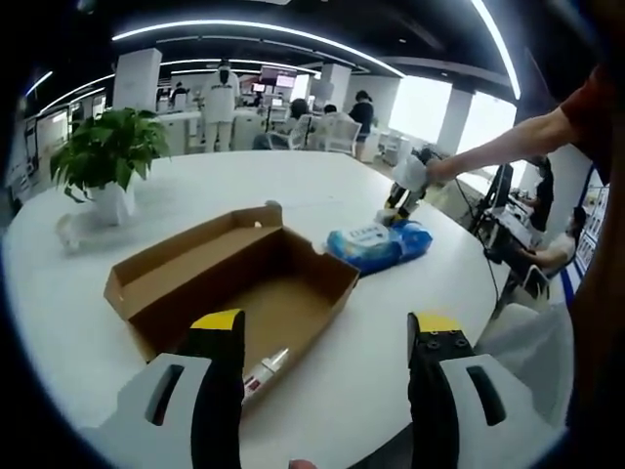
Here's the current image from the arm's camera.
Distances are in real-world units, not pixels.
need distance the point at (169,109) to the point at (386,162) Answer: 5.75 m
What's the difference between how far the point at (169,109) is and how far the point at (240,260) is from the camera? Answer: Approximately 3.31 m.
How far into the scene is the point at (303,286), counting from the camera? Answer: Somewhere near 0.36 m.
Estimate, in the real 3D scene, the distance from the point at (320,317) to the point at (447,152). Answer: About 5.28 m, straight-line.
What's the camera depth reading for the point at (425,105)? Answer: It's about 4.27 m away.
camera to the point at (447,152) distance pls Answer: Estimated at 4.14 m.
